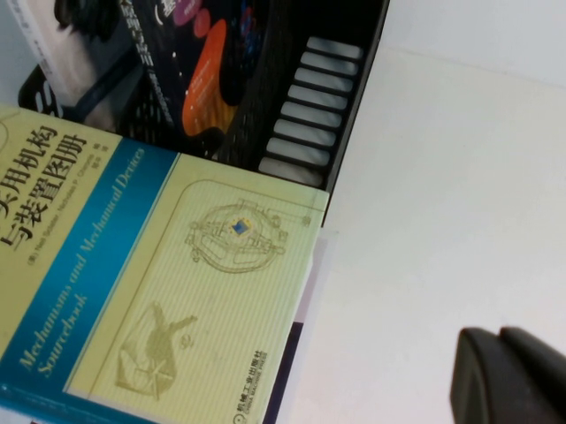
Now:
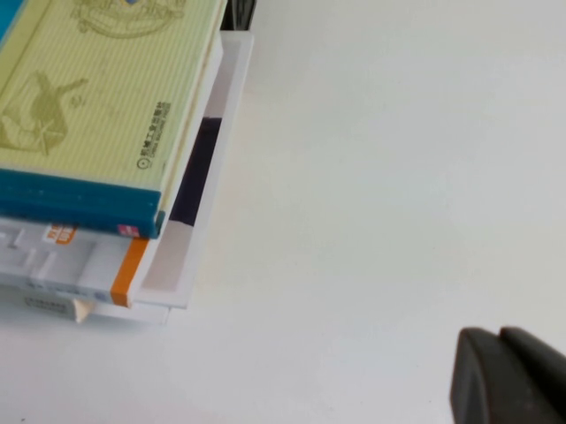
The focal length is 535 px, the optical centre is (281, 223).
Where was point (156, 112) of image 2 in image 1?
[254, 362]
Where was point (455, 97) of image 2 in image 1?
[524, 298]
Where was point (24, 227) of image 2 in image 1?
out of view
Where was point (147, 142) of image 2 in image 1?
[243, 396]
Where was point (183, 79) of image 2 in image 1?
[280, 326]
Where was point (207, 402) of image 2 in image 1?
out of view
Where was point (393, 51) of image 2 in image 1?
[467, 238]
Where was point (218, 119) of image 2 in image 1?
[301, 324]
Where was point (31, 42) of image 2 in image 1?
[150, 269]
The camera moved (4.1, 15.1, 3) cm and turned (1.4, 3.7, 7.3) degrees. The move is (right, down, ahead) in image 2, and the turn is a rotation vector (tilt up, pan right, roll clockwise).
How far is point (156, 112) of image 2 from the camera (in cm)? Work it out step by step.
In image 1: (254, 362)
Lens distortion: small
Without the rotation = (254, 362) rotated by (-1.4, -3.7, -7.3) degrees = (238, 381)
Shift in y = 381 - 112 = 269 px
Pixels from centre = 381 - 223 = 158 px
Depth = (focal length × move down - pixels from centre × move ahead) / shift = (535 × 15.1 - 158 × 3) / 269 = (8078.5 - 474) / 269 = 7604.5 / 269 = 28.3 cm
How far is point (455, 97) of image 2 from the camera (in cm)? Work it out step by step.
In image 1: (524, 298)
Lens distortion: small
Without the rotation = (524, 298) rotated by (-1.4, -3.7, -7.3) degrees = (492, 281)
Shift in y = 281 - 97 = 184 px
Pixels from centre = 281 - 223 = 58 px
Depth = (focal length × move down - pixels from centre × move ahead) / shift = (535 × 15.1 - 58 × 3) / 184 = (8078.5 - 174) / 184 = 7904.5 / 184 = 43.0 cm
